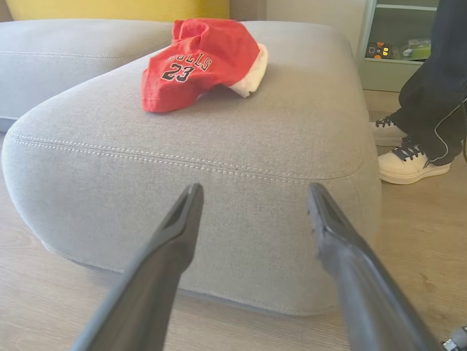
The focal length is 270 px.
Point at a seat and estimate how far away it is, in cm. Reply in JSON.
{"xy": [221, 150], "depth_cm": 31.6}
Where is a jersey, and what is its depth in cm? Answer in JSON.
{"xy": [198, 63], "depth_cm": 35.3}
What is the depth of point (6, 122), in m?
0.905
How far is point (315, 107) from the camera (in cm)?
38.2
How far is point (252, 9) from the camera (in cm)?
129.8
